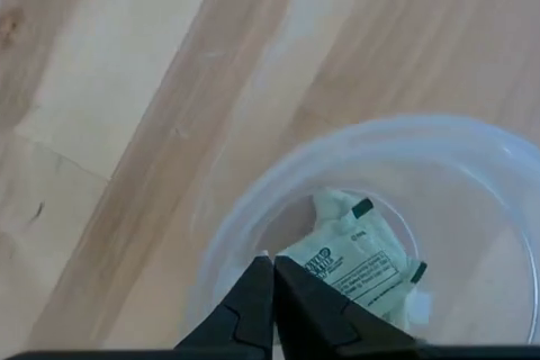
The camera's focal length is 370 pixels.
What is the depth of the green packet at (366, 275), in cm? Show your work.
True span ≈ 3.6 cm
Opposite edges: (323, 224), (394, 307)
Span in pixels = √((394 − 323)² + (307 − 224)²) = 109 px
Distance = focal length × true span ÷ span in pixels = 370 × 3.6 ÷ 109 = 12.2 cm
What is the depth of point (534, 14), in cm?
13.2
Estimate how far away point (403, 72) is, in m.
0.132
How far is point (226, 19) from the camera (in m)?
0.126
